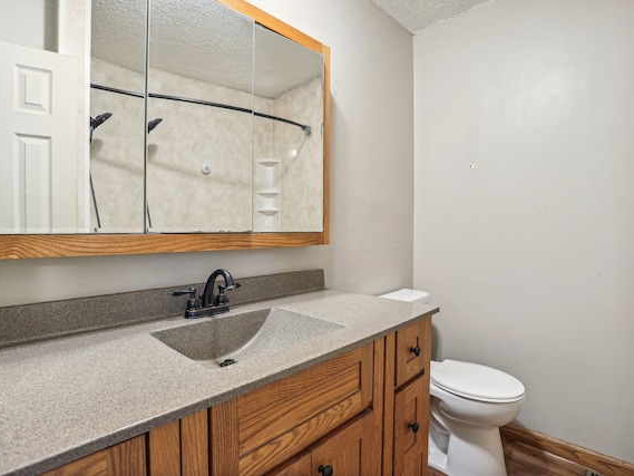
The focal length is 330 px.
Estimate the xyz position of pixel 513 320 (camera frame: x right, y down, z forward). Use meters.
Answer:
(1.08, 0.46, 1.87)

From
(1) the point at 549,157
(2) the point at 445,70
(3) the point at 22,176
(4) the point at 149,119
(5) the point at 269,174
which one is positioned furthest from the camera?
(2) the point at 445,70

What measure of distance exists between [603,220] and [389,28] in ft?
5.06

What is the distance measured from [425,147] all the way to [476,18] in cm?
76

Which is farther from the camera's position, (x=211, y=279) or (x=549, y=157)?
(x=549, y=157)

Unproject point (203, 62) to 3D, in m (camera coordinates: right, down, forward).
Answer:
(-0.40, -0.61, 1.17)

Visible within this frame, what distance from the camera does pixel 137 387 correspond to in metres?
0.60

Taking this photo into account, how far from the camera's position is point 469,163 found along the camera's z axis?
2017mm

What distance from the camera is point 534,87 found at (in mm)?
1798

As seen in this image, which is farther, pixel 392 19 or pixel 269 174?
pixel 392 19

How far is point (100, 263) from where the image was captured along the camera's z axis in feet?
3.16

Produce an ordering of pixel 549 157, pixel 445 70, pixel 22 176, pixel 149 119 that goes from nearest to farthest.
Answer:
pixel 22 176, pixel 149 119, pixel 549 157, pixel 445 70

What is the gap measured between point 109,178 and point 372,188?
1.34 meters

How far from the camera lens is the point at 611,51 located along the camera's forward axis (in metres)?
1.60

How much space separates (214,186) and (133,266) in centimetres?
38

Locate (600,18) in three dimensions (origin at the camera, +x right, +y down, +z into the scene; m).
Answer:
(1.35, -1.05, 1.62)

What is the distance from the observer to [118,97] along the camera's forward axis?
0.96 metres

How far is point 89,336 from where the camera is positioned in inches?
34.9

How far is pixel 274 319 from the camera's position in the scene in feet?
3.92

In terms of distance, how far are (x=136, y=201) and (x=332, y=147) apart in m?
0.98

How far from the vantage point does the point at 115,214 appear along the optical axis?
95cm

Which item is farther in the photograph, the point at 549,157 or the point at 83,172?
the point at 549,157

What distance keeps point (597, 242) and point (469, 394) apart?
0.96 metres
